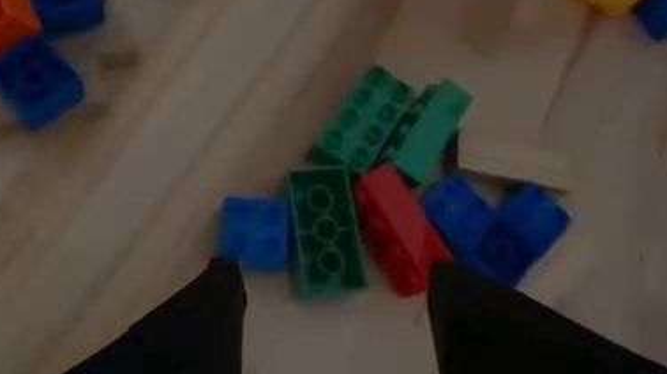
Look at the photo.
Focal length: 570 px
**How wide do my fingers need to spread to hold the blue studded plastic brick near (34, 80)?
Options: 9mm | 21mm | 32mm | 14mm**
32mm

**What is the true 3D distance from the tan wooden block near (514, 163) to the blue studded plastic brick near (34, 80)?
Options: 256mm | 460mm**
256mm

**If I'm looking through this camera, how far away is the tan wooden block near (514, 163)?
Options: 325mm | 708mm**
325mm

